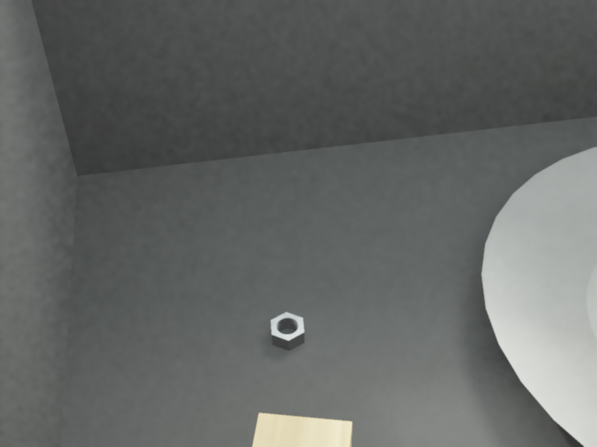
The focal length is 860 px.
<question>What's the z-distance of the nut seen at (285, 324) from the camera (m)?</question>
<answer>0.436</answer>
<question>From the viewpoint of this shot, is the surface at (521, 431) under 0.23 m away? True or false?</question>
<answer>False</answer>
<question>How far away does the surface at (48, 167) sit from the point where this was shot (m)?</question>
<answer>0.445</answer>
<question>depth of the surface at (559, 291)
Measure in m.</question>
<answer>0.441</answer>
